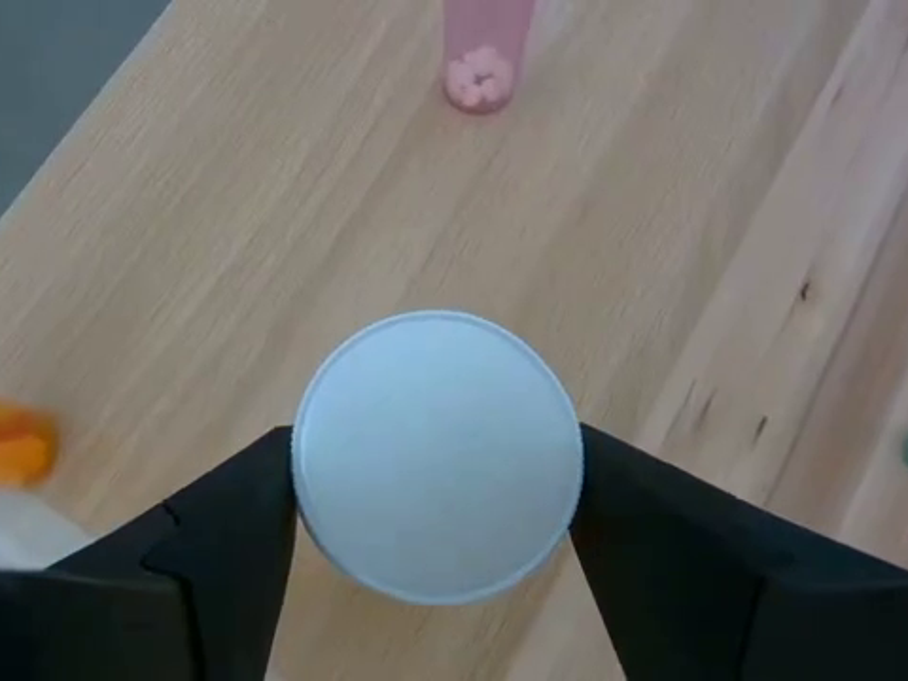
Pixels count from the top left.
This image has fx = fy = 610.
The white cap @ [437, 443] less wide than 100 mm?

Yep

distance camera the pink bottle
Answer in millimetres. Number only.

171

